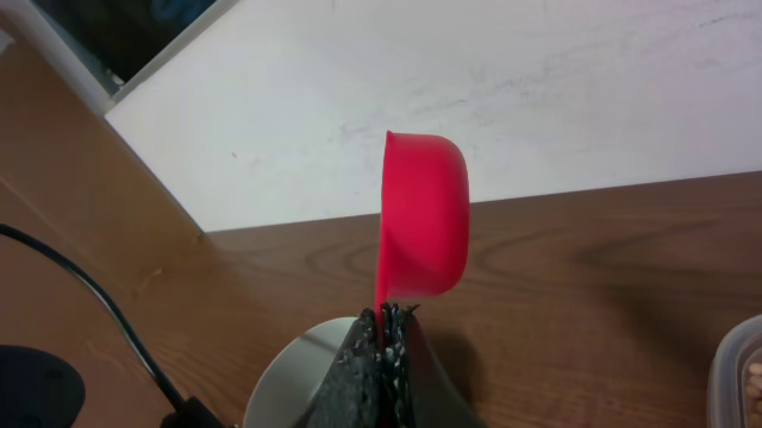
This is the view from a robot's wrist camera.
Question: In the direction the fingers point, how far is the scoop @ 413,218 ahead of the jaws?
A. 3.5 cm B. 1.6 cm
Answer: B

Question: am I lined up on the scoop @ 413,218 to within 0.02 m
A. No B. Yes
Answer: A

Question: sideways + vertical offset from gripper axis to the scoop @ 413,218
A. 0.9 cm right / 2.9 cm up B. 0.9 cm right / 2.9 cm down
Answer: A

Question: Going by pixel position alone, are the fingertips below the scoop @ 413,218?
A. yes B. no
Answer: A

